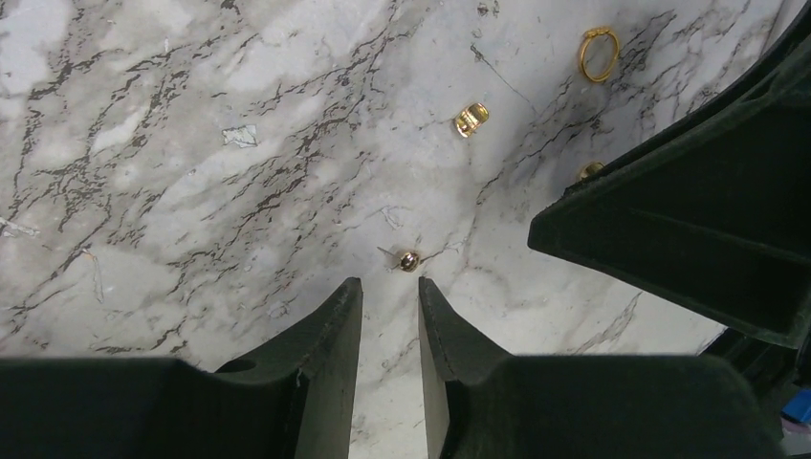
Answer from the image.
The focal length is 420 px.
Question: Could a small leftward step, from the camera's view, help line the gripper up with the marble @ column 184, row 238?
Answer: yes

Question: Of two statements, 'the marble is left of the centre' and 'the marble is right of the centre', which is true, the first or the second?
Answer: the first

